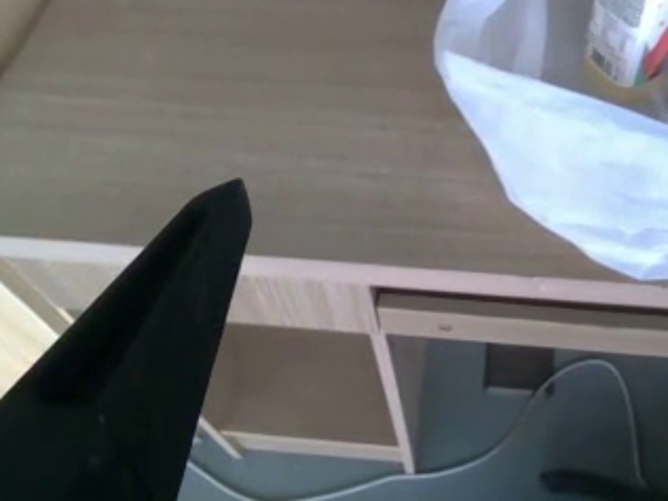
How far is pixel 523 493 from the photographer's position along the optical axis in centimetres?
103.6

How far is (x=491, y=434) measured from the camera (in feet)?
3.564

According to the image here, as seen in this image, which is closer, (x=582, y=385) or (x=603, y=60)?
(x=603, y=60)

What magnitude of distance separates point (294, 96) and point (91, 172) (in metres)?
0.158

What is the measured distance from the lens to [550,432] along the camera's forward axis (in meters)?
1.073

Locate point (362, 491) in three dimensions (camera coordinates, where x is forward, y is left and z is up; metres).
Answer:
(1.078, -0.044, -0.364)

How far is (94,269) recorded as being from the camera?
1.816ft

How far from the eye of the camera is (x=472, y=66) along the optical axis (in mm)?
400

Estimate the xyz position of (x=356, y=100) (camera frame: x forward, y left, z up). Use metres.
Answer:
(0.551, -0.017, 0.117)

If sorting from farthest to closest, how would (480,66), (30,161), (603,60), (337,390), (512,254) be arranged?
(337,390), (30,161), (603,60), (512,254), (480,66)

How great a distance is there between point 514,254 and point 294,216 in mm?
154

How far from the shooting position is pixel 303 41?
594mm

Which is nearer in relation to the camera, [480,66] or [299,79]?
[480,66]

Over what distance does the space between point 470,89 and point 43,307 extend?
1.717ft

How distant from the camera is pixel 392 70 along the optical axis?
1.852 ft

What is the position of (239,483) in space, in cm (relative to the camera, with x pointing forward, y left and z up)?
(111.6, 14.0, -35.4)

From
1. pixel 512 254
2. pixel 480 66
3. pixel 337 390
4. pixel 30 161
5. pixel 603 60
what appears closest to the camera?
pixel 480 66

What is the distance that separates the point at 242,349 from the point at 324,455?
0.683ft

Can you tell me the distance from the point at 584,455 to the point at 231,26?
818mm

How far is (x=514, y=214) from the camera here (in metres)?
0.476

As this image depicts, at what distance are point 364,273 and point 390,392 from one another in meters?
0.333

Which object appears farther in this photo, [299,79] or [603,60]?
[299,79]

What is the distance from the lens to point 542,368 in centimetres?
112.9
